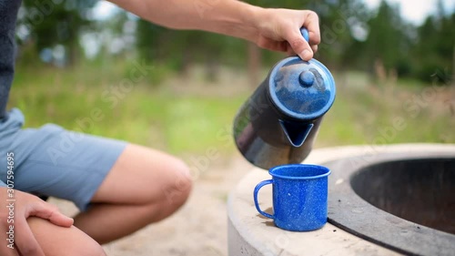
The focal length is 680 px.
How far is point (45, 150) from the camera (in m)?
1.059
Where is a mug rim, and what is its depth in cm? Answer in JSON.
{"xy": [299, 166], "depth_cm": 94.1}
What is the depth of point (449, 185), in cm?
118.5
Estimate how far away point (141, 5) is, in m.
1.091
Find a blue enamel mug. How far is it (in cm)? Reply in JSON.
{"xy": [297, 196], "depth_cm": 87.9}
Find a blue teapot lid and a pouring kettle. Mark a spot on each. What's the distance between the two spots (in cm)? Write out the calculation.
Blue teapot lid: at (301, 87), depth ≈ 93.5 cm
Pouring kettle: at (284, 112), depth ≈ 93.7 cm
Gap in the image plane ≈ 4.1 cm
Depth gap = 93.7 - 93.5 = 0.2 cm
Straight-line distance = √(gap in the image plane² + depth gap²) = √(4.1² + 0.2²) = 4.1 cm
